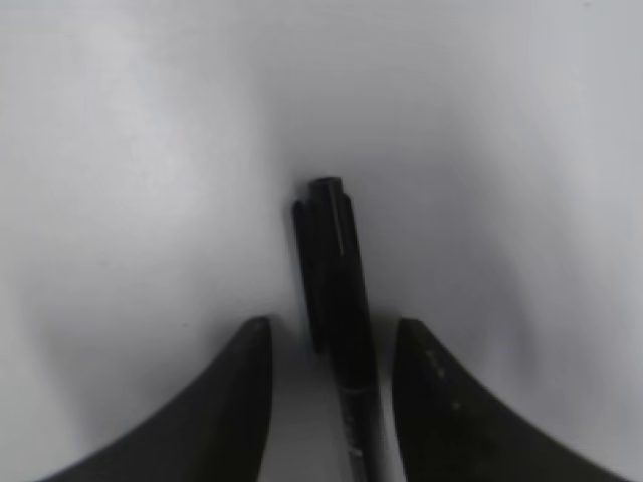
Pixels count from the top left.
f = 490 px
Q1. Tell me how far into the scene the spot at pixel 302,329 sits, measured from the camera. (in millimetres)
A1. ~119 millimetres

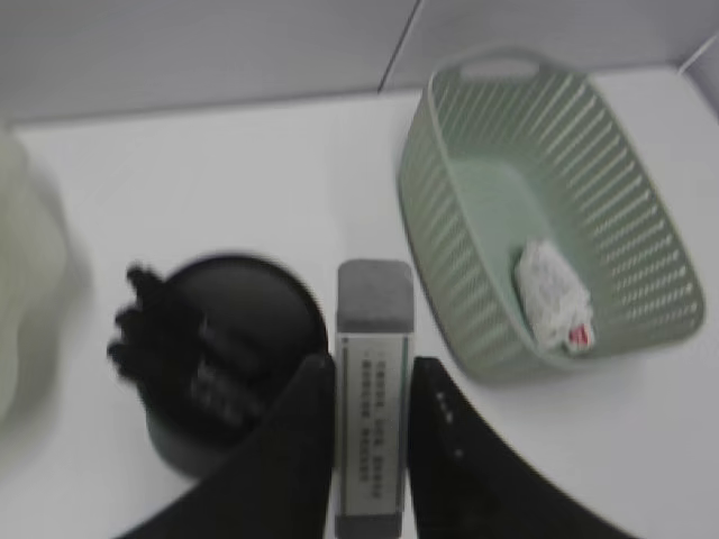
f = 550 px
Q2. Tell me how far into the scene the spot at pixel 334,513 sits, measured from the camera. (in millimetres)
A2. ~123 millimetres

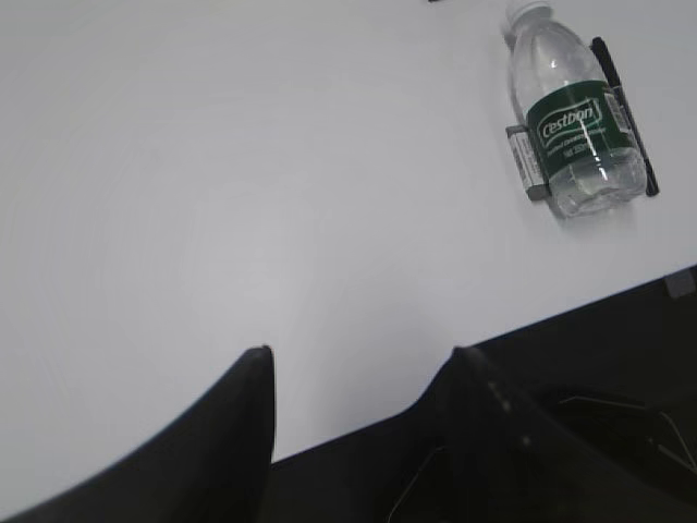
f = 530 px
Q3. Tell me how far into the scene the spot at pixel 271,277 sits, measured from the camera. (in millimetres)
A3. ~373 millimetres

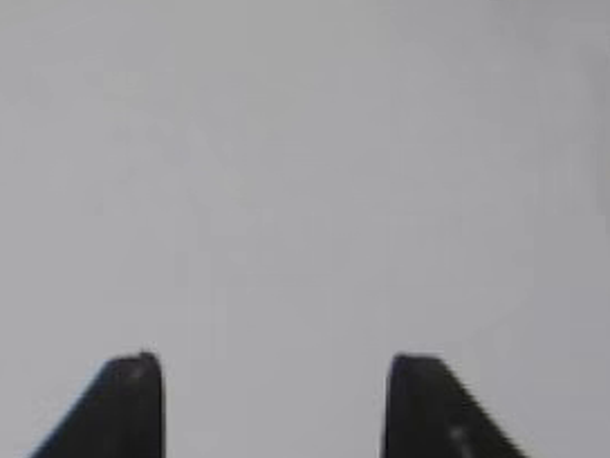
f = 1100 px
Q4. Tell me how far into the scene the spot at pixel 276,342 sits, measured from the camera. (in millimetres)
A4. ~399 millimetres

